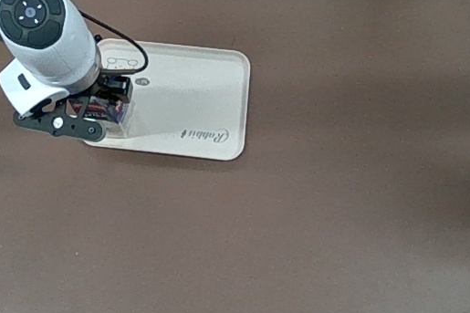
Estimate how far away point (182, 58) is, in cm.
116.3
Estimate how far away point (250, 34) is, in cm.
118.8
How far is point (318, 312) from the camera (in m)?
1.003
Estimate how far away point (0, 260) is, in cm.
104.4
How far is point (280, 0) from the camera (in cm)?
121.1
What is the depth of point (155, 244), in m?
1.046
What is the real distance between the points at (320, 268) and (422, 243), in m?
0.183
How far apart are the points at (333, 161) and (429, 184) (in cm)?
17.2
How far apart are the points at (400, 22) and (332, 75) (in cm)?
18.5
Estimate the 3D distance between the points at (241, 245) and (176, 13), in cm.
47.4
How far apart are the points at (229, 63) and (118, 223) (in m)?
0.370
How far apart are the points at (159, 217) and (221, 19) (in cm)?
41.6
